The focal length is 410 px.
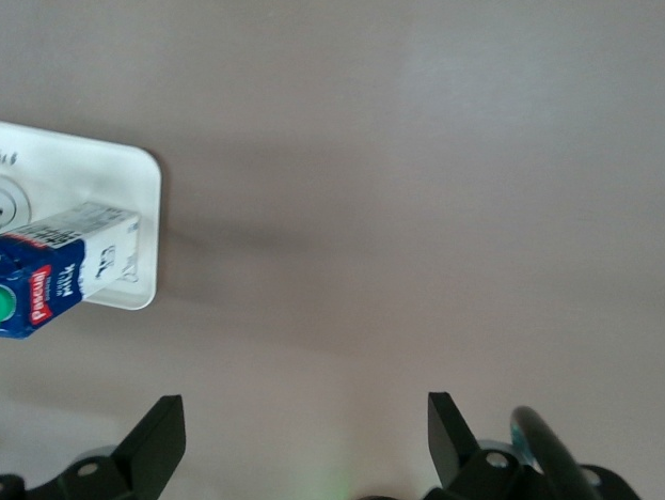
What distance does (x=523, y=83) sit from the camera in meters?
0.448

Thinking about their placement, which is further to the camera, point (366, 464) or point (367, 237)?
point (366, 464)

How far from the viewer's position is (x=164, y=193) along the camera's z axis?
51.8cm

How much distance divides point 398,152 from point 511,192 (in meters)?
0.143

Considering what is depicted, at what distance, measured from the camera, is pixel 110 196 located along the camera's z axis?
518 millimetres

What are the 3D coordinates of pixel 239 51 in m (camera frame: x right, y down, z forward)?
(-0.104, -0.222, 0.459)

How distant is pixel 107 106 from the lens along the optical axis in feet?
1.604

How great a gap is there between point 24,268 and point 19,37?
11.76 inches

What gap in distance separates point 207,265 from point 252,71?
0.248 m

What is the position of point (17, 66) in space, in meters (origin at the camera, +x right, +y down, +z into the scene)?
(-0.370, -0.215, 0.482)

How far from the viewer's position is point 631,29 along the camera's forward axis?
0.425m

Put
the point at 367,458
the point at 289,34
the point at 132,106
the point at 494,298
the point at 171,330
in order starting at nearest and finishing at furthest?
the point at 289,34 → the point at 132,106 → the point at 494,298 → the point at 171,330 → the point at 367,458

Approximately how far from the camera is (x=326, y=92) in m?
0.467

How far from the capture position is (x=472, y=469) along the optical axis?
0.102 metres

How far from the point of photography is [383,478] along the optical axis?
63.9cm

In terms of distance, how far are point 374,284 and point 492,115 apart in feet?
0.802

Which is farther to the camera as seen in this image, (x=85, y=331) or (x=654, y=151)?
(x=85, y=331)

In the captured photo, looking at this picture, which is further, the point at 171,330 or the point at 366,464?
the point at 366,464

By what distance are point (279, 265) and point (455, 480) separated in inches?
17.84

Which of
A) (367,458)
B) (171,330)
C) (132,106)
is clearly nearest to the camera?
(132,106)

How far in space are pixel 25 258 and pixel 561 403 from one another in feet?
2.178

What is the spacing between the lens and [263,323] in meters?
0.566

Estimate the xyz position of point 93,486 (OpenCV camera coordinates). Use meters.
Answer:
(-0.056, 0.056, 0.096)
